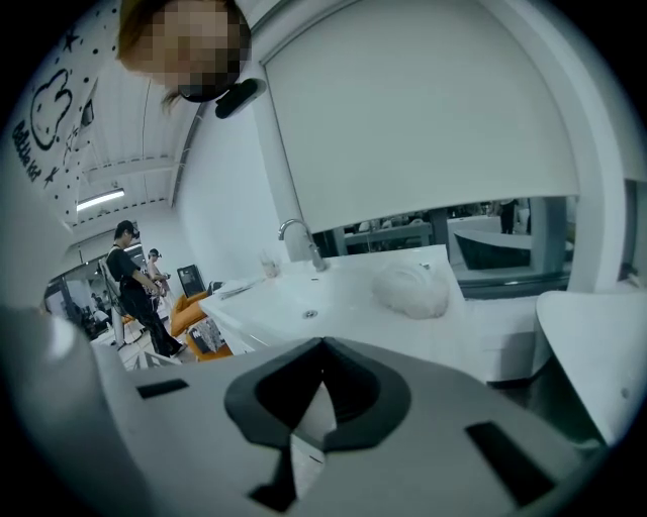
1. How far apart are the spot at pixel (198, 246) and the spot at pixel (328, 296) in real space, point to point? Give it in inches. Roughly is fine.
108
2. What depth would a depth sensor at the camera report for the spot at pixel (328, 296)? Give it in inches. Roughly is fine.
21
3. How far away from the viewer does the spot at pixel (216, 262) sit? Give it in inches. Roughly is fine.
69
